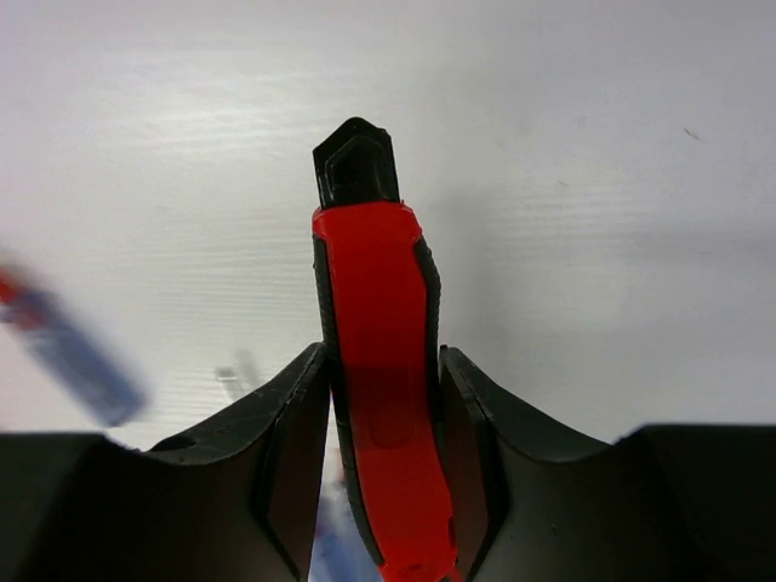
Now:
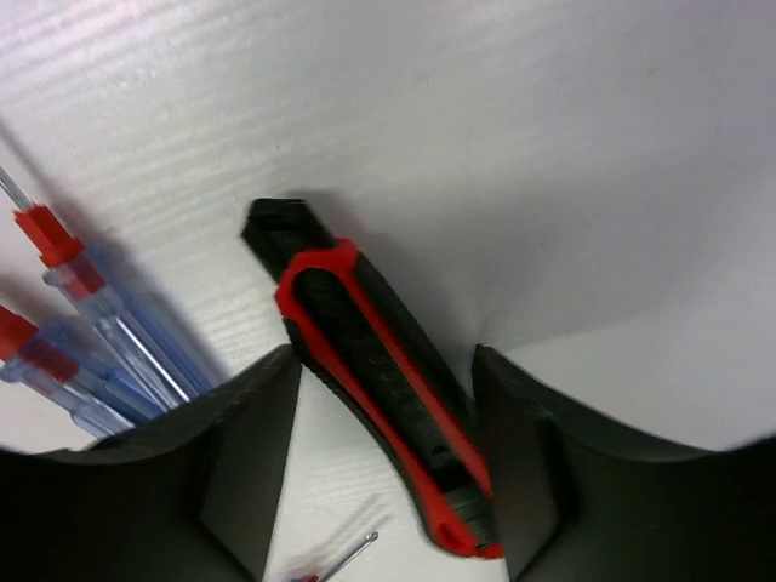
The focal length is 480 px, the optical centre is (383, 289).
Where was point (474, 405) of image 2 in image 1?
on the gripper
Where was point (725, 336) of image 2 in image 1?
out of view
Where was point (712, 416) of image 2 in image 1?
out of view
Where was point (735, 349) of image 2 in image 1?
out of view
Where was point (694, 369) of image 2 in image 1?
out of view
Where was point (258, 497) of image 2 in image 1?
on the gripper
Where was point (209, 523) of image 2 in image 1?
on the gripper
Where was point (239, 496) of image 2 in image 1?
on the gripper
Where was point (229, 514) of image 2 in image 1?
on the gripper
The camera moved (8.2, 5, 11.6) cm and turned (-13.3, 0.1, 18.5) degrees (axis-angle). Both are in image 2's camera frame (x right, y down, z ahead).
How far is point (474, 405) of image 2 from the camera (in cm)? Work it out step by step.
Same point in image 1: it moves with the camera, so can't triangulate
Depth ≈ 14.1 cm
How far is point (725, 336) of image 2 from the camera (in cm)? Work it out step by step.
Same point in image 1: out of view, so can't triangulate
Depth ≈ 14.8 cm
